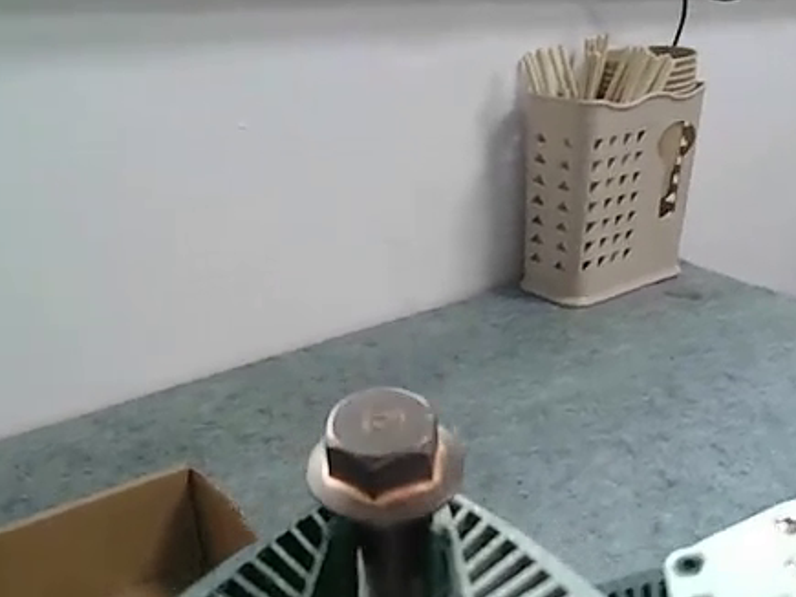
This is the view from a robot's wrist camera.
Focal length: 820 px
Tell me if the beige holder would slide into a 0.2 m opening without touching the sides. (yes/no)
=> yes
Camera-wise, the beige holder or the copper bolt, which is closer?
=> the copper bolt
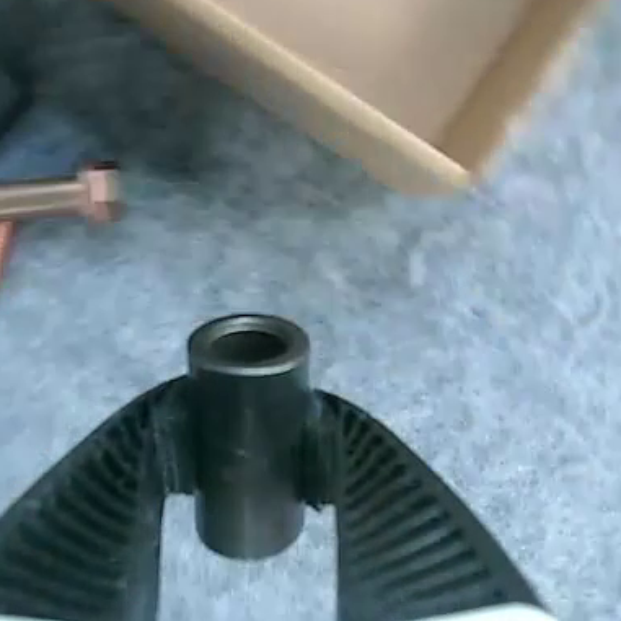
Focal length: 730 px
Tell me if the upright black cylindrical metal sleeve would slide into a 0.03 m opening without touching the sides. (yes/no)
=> yes
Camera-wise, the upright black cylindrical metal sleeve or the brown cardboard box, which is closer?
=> the upright black cylindrical metal sleeve
